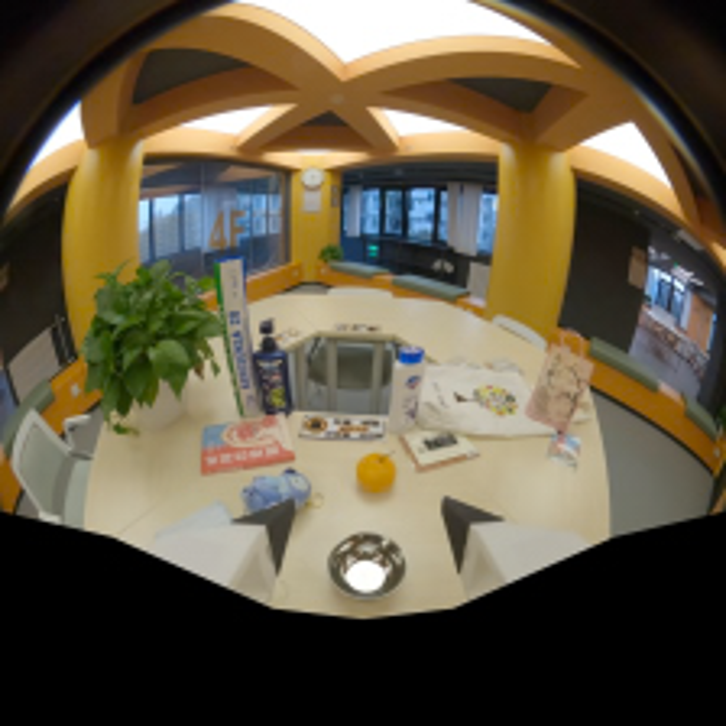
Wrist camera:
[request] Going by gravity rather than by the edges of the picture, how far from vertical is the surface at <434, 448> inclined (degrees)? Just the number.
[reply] 90
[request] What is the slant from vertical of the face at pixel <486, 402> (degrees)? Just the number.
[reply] 89
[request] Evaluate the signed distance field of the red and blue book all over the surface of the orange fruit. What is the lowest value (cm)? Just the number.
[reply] 14.0
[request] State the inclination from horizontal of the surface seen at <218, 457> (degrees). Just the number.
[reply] 3
